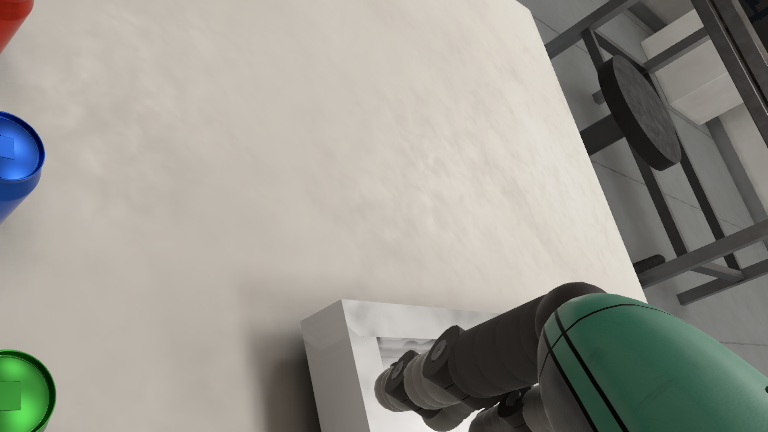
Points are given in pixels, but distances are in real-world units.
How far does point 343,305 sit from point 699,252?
2871mm

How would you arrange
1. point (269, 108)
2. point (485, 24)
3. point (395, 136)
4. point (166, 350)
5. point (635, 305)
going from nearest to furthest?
point (635, 305) < point (166, 350) < point (269, 108) < point (395, 136) < point (485, 24)

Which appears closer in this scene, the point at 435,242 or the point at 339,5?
the point at 435,242

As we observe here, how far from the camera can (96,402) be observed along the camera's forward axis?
0.45m

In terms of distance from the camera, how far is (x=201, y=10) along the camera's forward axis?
27.81 inches

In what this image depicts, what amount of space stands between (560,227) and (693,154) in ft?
16.65

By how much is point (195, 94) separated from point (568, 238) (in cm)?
67.2

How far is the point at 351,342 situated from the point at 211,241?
14.6 centimetres

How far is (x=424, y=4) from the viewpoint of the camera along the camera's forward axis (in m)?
1.11

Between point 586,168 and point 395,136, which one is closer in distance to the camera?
point 395,136

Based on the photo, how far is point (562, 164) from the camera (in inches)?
48.65

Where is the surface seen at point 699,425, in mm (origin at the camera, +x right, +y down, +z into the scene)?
(41, 27, 92)

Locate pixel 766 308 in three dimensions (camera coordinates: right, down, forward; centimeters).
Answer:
(277.8, 67.2, 514.4)

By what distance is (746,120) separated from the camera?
6376mm

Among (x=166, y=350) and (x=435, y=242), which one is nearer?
(x=166, y=350)

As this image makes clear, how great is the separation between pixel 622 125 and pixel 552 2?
8.407 ft

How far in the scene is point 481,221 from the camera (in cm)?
93.1

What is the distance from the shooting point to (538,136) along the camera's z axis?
1.21 m

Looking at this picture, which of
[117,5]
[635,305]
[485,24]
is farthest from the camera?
[485,24]

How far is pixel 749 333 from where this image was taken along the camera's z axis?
4532 mm

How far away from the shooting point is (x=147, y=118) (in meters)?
0.59

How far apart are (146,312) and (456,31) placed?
0.80 metres

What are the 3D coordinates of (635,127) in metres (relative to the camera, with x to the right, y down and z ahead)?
(0.829, -0.292, 2.334)
